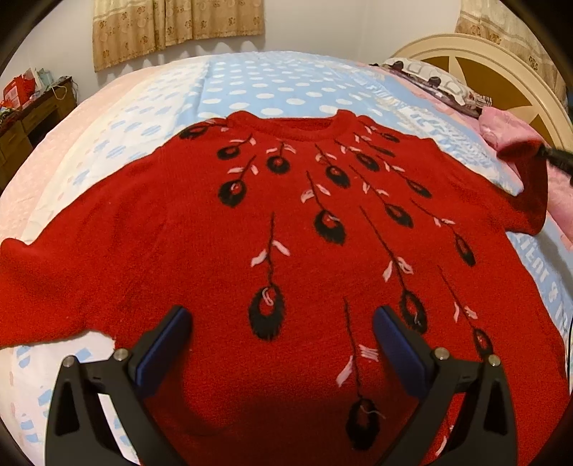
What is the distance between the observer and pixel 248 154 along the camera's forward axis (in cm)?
17.8

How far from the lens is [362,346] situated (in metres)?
0.09

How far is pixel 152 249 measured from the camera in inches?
4.63

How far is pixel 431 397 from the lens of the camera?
1.59 inches

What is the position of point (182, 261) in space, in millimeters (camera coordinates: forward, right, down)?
(114, -55, 11)

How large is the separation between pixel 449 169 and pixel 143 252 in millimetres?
320

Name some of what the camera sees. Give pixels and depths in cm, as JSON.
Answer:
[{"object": "red sweater", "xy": [287, 222], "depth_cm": 13.3}, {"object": "bed", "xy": [272, 82], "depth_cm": 34.0}]

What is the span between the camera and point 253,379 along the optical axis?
0.264 feet

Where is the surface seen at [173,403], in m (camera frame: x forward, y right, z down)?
(0.071, -0.049, 0.074)

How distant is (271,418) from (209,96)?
39.6 cm

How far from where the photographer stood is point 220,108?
10.06 inches

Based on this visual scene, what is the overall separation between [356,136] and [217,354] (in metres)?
0.24

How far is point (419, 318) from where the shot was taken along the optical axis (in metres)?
0.10

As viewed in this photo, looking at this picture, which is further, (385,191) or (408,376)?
(385,191)

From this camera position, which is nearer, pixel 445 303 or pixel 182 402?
pixel 182 402

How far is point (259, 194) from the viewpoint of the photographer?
0.15 metres

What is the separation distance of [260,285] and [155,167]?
0.474ft

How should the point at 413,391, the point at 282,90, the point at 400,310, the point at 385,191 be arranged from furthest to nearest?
the point at 282,90 → the point at 385,191 → the point at 400,310 → the point at 413,391
